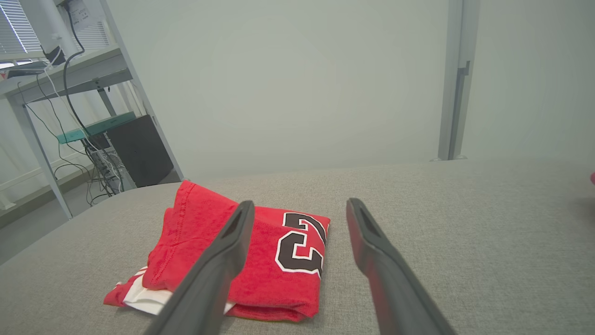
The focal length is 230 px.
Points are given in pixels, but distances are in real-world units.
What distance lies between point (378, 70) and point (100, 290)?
2.406 ft

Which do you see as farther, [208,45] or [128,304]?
[208,45]

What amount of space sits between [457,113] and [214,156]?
2.594ft

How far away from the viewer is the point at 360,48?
1.973 ft

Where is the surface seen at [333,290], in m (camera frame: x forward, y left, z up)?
(0.220, -0.035, -0.100)

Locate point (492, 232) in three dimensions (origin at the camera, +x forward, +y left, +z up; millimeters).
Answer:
(243, -211, -50)

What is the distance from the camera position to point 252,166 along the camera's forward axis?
0.844 m

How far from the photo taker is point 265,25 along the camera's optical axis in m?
0.620

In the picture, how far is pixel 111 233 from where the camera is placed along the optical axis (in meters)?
0.422

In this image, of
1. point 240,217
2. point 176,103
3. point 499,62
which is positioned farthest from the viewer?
point 176,103

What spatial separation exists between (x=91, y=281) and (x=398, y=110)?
0.756 meters

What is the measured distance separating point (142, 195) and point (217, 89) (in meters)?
0.399

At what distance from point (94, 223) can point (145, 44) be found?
585 mm

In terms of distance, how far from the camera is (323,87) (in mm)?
665

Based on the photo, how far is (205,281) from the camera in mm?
67

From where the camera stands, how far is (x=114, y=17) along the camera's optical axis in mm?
690

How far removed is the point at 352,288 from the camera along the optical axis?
0.217 metres

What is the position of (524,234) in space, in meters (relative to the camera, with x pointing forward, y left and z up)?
(0.234, -0.240, -0.050)

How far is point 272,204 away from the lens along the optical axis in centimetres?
38.8

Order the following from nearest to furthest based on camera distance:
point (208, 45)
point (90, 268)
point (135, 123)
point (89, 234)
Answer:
1. point (90, 268)
2. point (89, 234)
3. point (208, 45)
4. point (135, 123)

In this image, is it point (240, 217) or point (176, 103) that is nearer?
point (240, 217)

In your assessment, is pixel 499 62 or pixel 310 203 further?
pixel 499 62

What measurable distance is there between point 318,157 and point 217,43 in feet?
1.502
